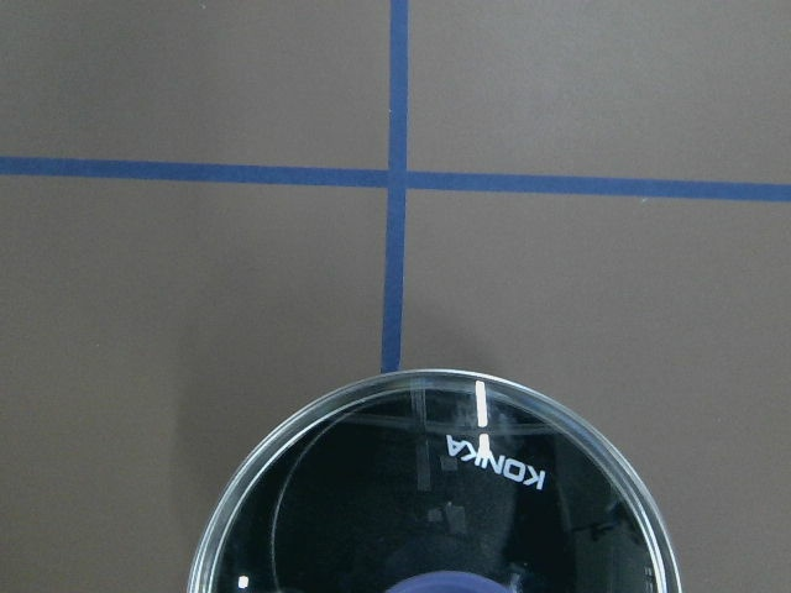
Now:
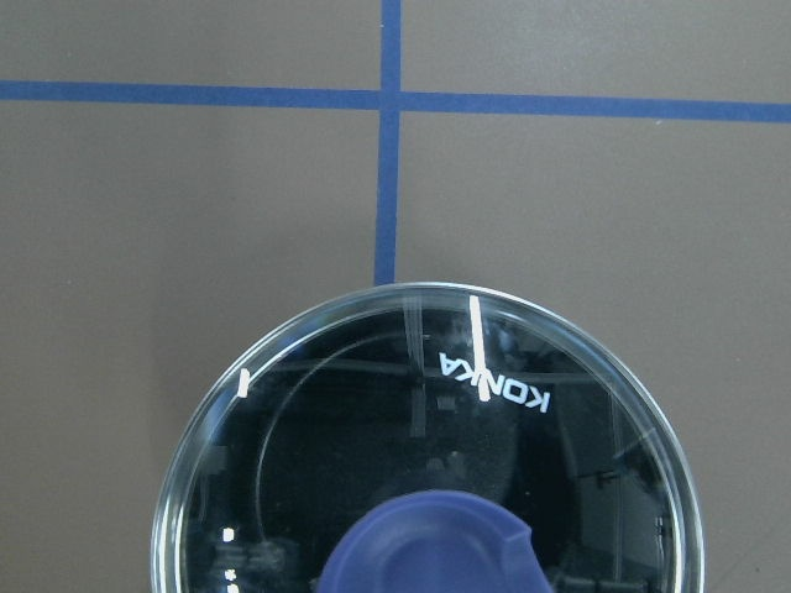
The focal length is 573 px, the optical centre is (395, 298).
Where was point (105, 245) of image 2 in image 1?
[132, 312]
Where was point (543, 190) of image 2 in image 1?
[538, 263]
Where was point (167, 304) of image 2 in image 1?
[189, 368]
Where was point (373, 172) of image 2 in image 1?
[382, 245]
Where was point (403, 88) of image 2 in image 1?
[409, 168]
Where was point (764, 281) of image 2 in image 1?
[743, 347]
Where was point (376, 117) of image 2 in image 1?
[384, 195]
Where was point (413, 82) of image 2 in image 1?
[418, 162]
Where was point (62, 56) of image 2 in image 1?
[94, 136]
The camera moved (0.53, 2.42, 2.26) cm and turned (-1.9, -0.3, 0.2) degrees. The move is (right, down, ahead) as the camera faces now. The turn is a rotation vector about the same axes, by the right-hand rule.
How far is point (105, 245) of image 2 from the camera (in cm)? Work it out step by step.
Same point in image 1: (132, 312)
Lens distortion: small
With the camera's turn undone = (132, 312) rotated by (1.9, 0.3, -0.2) degrees = (136, 294)
Disparity in y = 294 − 245 = 49 px
Pixels from centre = 294 − 298 = -4 px
Depth = (focal length × move down − pixels from centre × move ahead) / disparity = (573 × 2.42 − (-4) × 2.26) / 49 = (1386.66 − (-9.04)) / 49 = 1395.7 / 49 = 28.5 cm
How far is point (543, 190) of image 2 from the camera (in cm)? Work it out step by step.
Same point in image 1: (538, 263)
Lens distortion: small
With the camera's turn undone = (538, 263) rotated by (1.9, 0.3, -0.2) degrees = (541, 243)
Disparity in y = 243 − 190 = 53 px
Pixels from centre = 243 − 298 = -55 px
Depth = (focal length × move down − pixels from centre × move ahead) / disparity = (573 × 2.42 − (-55) × 2.26) / 53 = (1386.66 − (-124.3)) / 53 = 1510.96 / 53 = 28.5 cm
